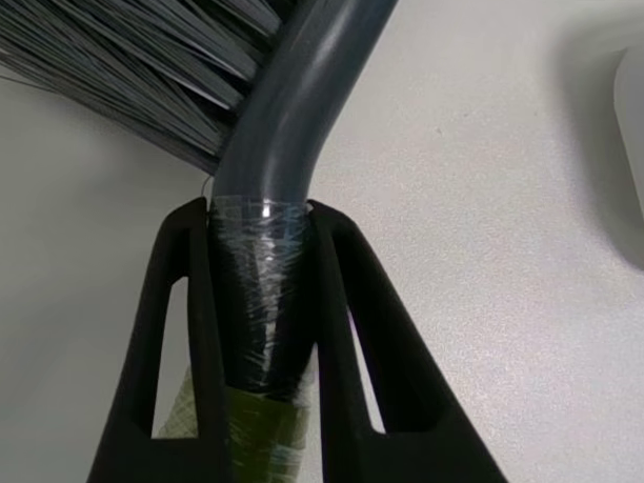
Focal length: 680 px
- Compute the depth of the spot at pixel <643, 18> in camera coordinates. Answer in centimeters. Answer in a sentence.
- The range from the camera to the spot at pixel <643, 18> is 17.5 centimeters.
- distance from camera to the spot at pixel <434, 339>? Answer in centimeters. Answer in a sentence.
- The spot at pixel <434, 339> is at a depth of 16.8 centimeters.
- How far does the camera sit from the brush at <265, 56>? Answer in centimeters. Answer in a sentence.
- The estimated depth of the brush at <265, 56> from the camera is 11.3 centimeters.
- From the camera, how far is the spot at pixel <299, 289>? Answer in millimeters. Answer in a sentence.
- The z-distance from the camera to the spot at pixel <299, 289> is 111 millimeters.
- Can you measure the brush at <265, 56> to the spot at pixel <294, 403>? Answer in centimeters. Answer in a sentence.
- The straight-line distance between the brush at <265, 56> and the spot at pixel <294, 403> is 5.7 centimeters.
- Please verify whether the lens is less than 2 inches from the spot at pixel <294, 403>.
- No.
